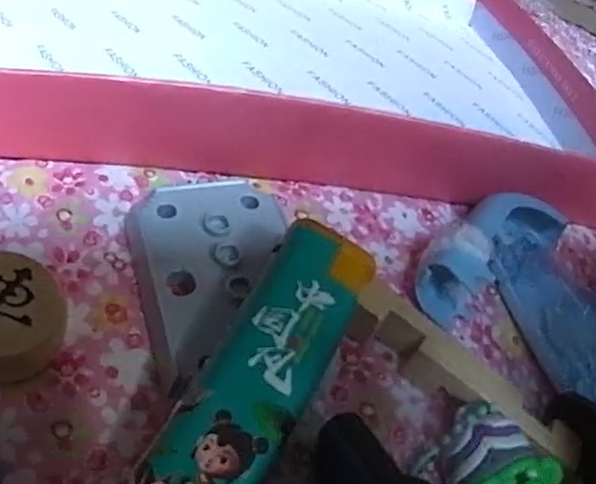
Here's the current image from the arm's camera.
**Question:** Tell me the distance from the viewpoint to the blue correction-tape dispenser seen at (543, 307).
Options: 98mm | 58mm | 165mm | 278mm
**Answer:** 165mm

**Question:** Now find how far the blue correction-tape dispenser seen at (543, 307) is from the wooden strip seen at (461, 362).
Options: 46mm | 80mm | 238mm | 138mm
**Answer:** 46mm

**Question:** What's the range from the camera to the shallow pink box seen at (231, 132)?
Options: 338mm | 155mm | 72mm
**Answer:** 155mm

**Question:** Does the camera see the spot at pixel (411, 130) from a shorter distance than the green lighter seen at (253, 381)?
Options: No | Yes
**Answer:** No

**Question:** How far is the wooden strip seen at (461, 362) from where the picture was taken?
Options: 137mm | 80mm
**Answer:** 137mm

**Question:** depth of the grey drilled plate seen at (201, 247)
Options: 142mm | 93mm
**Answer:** 142mm

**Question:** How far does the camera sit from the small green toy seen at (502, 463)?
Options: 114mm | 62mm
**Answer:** 114mm

